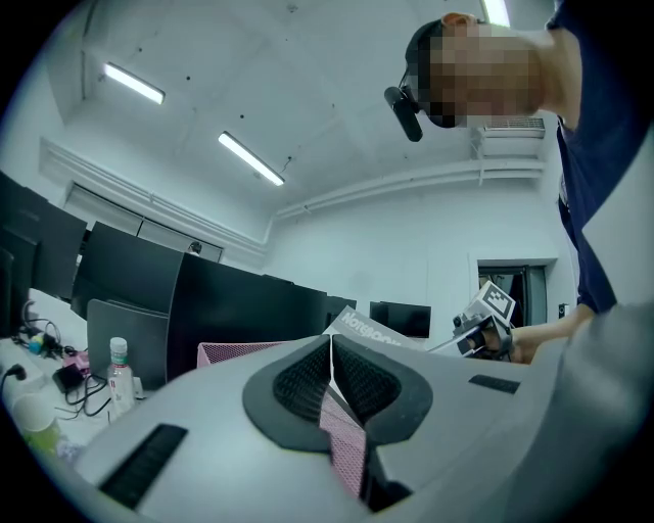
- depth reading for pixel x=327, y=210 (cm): 299
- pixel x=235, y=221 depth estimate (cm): 285
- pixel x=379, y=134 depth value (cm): 176
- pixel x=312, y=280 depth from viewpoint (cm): 263
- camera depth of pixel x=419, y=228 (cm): 190
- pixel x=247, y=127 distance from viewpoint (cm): 178
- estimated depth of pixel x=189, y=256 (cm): 27
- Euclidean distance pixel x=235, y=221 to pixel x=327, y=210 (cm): 191
